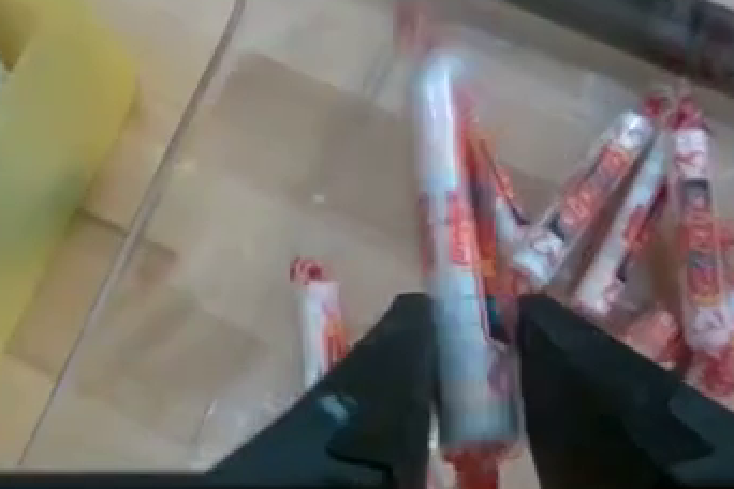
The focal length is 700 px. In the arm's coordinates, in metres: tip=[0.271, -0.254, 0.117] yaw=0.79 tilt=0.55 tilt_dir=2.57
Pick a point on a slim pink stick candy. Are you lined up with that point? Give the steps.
Slim pink stick candy: pixel (449, 196)
Where the gripper would land: (490, 330)
Gap right in the picture ≈ -0.007 m
Gap up in the picture ≈ 0.023 m
Picture right, in the arm's axes = (cos(yaw), sin(yaw)) = (cos(0.79), sin(0.79)) = (0.704, 0.710)
Picture up, in the arm's axes = (-sin(yaw), cos(yaw)) = (-0.710, 0.704)
Move = gap right · picture right + gap up · picture up = -0.007 · (0.704, 0.710) + 0.023 · (-0.710, 0.704) = (-0.021, 0.011) m
New position = tip + move = (0.271, -0.254) + (-0.021, 0.011) = (0.250, -0.243) m
Distance to move = √((-0.021)² + 0.011²) = 0.024 m
Lined up (within 0.02 m)? 0.024 ≥ 0.02, so no
